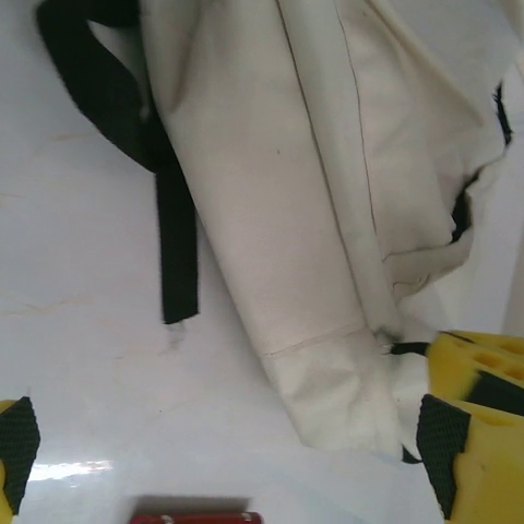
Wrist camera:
(1) If the goal is alignment with the black strap at x=103, y=87, is the correct sideways move for the gripper right or left?
Solution: left
(2) Do the gripper's fingertips sit more than 9 centimetres away from the bag at x=335, y=130, measured in a straight line?
Solution: yes
(3) Assess: does a 19 centimetres forward motion of the gripper leave the fingertips short of the black strap at x=103, y=87?
Solution: no
